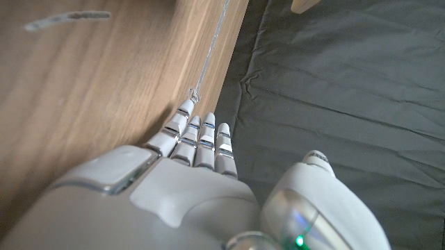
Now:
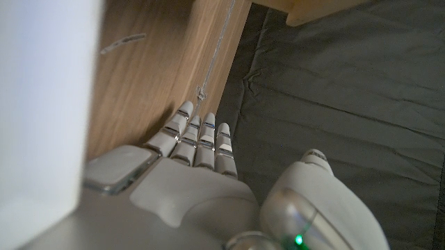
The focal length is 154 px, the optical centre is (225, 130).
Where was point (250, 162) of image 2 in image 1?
[249, 169]
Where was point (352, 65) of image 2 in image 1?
[352, 66]
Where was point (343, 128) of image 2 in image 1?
[345, 130]
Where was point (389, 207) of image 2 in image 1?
[395, 213]
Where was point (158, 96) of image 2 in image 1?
[137, 97]
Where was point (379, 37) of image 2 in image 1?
[378, 38]
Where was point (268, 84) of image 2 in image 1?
[266, 86]
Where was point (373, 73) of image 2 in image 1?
[373, 74]
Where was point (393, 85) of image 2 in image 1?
[393, 86]
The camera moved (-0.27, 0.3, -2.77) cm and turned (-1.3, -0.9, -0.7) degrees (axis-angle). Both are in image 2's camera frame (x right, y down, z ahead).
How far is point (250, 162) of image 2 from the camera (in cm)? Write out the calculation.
In image 1: (249, 169)
Lens distortion: small
Corrected for the turn = (249, 169) rotated by (1.3, 0.9, 0.7) degrees = (251, 166)
Parallax in y = 166 - 162 = 4 px, too small to triangulate
Depth by eye ≈ 54.3 cm
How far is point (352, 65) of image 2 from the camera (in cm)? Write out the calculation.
In image 1: (352, 66)
Lens distortion: small, but non-square pixels can throw off triangulation
Depth by eye ≈ 59.2 cm
